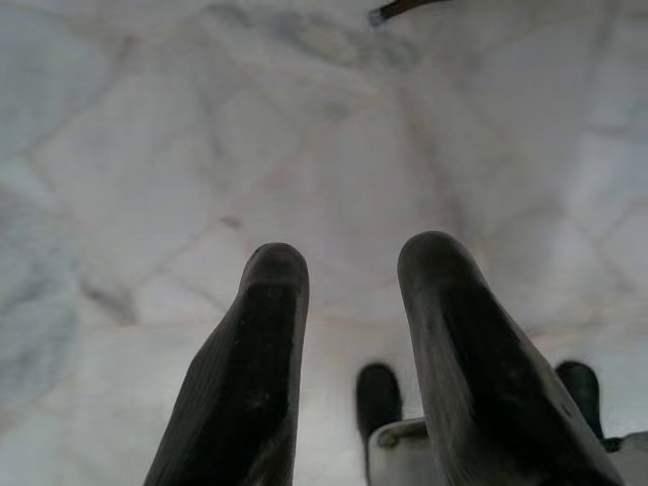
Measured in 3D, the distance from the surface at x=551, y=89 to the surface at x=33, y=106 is 104cm.
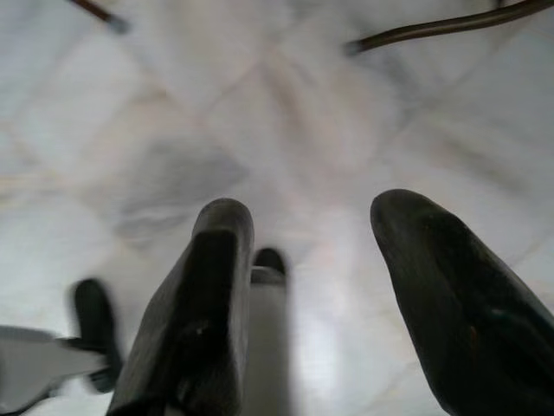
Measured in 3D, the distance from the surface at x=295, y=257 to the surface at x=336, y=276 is 8cm.
